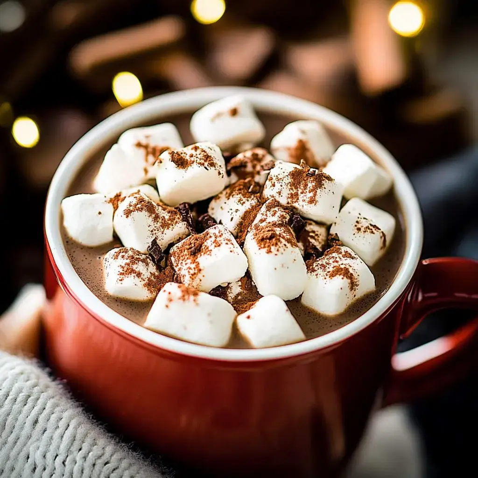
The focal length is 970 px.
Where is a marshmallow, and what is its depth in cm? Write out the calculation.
Pixel: (191, 315)
Edge pixels: (153, 305), (231, 326)
Apparent size = √((231 - 153)² + (326 - 305)²) = 81 px
Actual size ≈ 1.7 cm
Depth = focal length × actual size / apparent size = 970 × 1.7 / 81 = 20.4 cm
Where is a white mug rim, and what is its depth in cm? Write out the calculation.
Pixel: (191, 103)
Edge pixels: (47, 195), (420, 238)
Apparent size = √((420 - 47)² + (238 - 195)²) = 375 px
Actual size ≈ 9.1 cm
Depth = focal length × actual size / apparent size = 970 × 9.1 / 375 = 23.5 cm
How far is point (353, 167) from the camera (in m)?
0.23
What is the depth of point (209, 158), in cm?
22.6
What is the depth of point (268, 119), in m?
0.26
